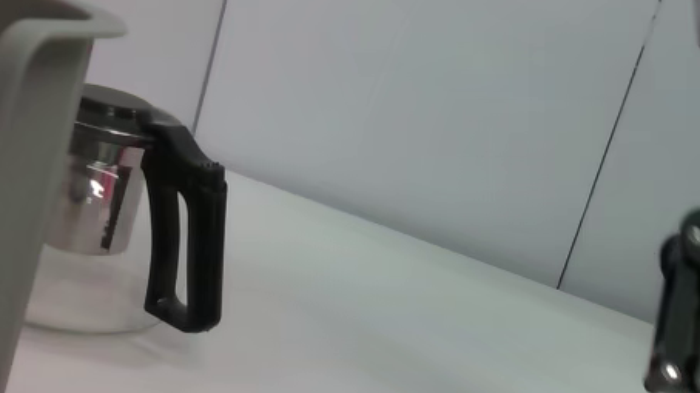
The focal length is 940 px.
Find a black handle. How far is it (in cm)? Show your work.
Location: (176, 170)
Edge pixels: (184, 127), (184, 332)
Span in pixels = 332 - 127 = 205 px
Actual span ~ 10.7 cm
Distance = focal length * actual span / span in pixels = 940 * 10.7 / 205 = 49.1 cm
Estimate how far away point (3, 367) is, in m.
0.28
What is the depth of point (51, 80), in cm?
24.2
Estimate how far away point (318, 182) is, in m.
0.91
